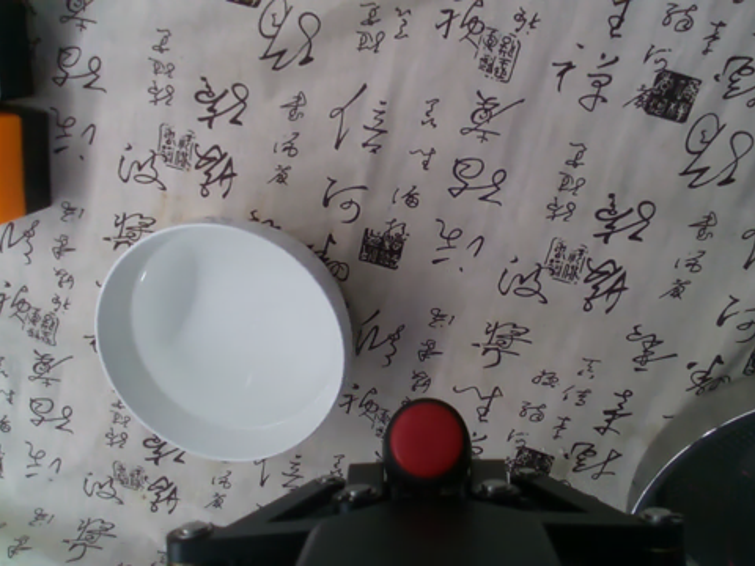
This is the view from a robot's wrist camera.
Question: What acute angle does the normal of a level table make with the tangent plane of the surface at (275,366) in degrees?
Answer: 75 deg.

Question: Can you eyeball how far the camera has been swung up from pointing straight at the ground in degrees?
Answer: 23 deg.

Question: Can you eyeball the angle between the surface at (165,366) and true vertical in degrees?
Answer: 51 deg.

